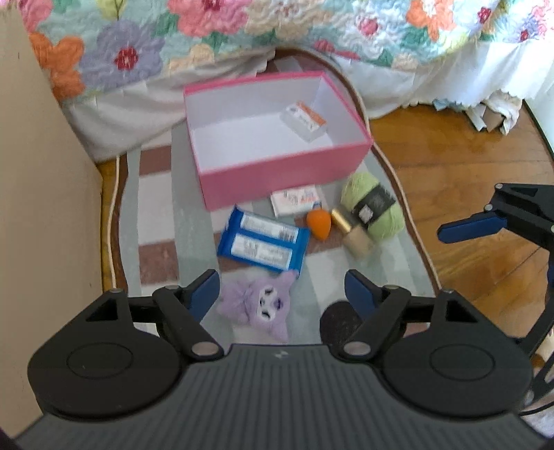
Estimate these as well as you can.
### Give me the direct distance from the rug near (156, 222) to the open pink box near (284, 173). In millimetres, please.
I get 224 mm.

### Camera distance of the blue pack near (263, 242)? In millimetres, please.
389 mm from the camera.

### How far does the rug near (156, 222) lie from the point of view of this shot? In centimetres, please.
Approximately 39.5 cm.

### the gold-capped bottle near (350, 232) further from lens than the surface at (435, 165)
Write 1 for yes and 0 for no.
0

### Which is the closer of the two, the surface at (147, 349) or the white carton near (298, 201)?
Going with the surface at (147, 349).

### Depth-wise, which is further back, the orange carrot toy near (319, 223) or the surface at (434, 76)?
I think the surface at (434, 76).

